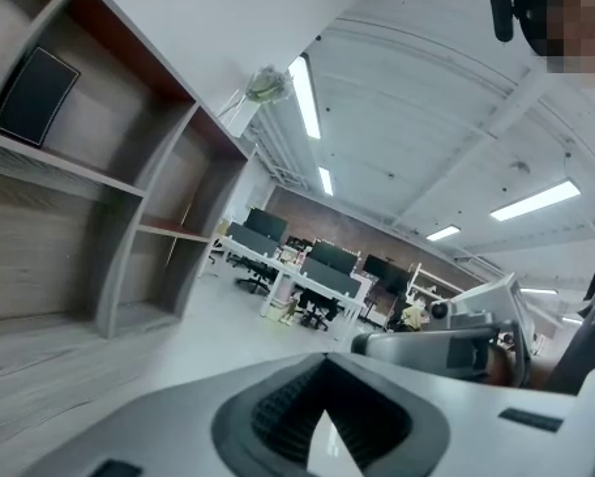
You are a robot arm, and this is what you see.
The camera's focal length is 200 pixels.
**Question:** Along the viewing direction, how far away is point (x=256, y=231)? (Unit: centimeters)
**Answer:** 287.2 cm

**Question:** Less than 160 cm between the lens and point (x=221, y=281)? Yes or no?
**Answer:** no

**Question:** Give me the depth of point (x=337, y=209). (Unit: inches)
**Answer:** 184.7 in

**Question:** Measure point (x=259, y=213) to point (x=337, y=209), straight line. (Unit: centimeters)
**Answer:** 235.3 cm

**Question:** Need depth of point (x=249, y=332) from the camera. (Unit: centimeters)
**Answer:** 204.3 cm

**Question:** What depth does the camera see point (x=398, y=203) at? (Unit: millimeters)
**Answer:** 3844 mm

